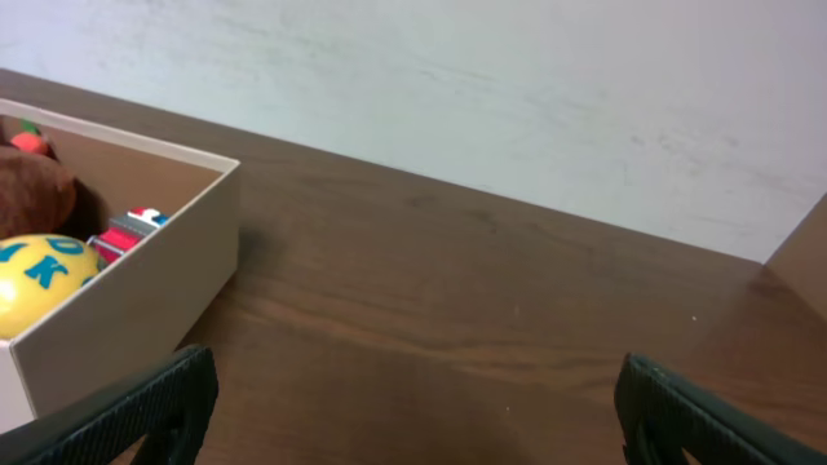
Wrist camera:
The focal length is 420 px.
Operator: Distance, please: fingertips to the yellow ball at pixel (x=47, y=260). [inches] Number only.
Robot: 7.7
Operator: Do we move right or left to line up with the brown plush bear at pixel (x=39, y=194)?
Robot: left
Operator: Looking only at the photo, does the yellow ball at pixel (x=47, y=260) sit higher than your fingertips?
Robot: Yep.
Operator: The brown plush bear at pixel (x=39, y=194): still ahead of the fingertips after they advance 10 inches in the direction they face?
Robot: Nope.
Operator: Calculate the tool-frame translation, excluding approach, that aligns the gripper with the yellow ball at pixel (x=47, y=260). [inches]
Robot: left: 6.6, then down: 0.8
